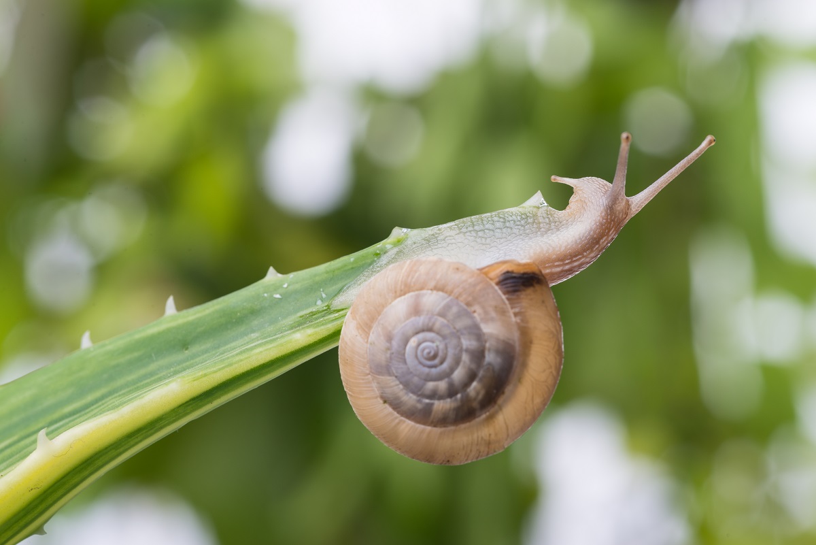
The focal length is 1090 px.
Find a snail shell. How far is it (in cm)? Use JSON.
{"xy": [452, 356], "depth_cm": 10.6}
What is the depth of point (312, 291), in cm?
10.4
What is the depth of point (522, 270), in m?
0.11
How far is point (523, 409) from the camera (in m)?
0.11
